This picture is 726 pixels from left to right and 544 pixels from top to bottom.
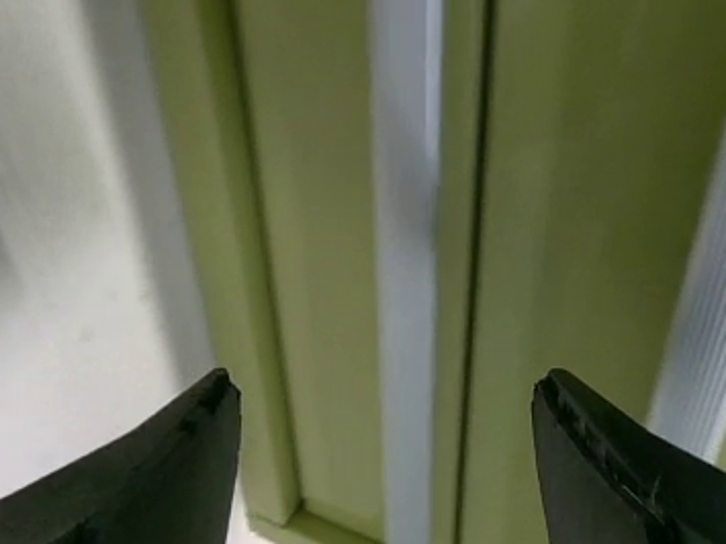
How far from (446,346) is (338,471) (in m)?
0.085

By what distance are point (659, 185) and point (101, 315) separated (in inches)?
4.98

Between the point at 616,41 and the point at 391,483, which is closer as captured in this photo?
the point at 616,41

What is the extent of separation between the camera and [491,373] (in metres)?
0.185

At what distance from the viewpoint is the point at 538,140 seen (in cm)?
14.3

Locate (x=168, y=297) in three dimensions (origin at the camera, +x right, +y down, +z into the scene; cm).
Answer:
(-5.0, 0.7, 21.0)

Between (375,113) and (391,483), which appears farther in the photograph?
(391,483)

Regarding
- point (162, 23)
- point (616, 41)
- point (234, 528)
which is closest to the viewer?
point (616, 41)

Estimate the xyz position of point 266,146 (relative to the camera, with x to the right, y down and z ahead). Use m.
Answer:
(-0.022, -0.029, 0.183)

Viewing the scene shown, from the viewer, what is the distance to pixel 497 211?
0.514 feet

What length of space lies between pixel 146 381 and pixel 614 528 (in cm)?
14.7

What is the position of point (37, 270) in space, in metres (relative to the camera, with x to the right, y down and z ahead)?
(-0.067, 0.000, 0.168)

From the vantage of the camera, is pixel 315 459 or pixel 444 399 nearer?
pixel 444 399

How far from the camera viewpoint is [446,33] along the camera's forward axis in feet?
0.442

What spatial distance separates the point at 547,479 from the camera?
13.4 cm

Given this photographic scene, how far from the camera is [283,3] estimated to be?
0.156 metres

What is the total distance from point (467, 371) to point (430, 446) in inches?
1.14

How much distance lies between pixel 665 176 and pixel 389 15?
0.177ft

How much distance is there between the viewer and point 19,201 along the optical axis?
15.8 cm

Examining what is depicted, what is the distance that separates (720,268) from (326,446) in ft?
0.482

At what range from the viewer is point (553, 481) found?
128mm

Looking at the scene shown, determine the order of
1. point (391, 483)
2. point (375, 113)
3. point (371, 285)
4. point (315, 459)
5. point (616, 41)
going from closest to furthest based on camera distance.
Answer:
point (616, 41) < point (375, 113) < point (371, 285) < point (391, 483) < point (315, 459)

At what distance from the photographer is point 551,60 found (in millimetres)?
132
